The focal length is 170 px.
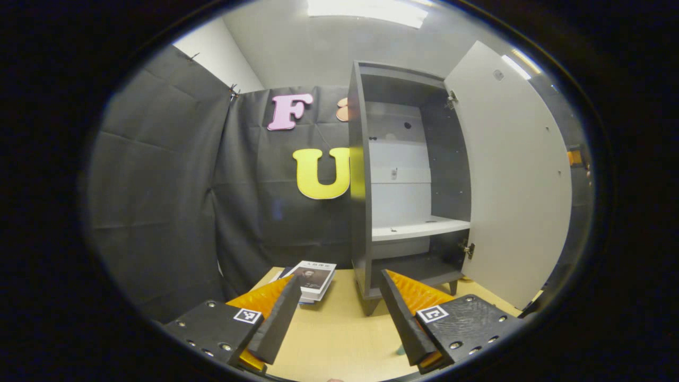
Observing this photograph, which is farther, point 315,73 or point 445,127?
point 315,73

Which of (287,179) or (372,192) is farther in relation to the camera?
(287,179)

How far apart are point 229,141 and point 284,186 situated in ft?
1.75

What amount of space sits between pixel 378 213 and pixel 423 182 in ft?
0.93

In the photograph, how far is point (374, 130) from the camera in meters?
0.76

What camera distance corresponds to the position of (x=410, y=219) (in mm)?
728

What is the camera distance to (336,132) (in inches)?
39.63

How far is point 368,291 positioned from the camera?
40.5 cm

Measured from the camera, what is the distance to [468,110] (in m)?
0.39

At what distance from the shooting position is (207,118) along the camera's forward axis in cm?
74.8

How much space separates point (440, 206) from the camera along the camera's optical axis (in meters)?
0.66

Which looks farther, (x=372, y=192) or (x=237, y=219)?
(x=237, y=219)

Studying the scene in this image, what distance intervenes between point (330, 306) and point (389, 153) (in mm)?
788

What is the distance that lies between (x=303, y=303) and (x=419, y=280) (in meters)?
0.42

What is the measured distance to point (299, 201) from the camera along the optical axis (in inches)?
37.25

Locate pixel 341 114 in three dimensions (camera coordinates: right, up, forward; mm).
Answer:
(21, 590, 1017)

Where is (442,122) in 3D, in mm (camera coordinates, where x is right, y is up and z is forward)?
(457, 348, 582)
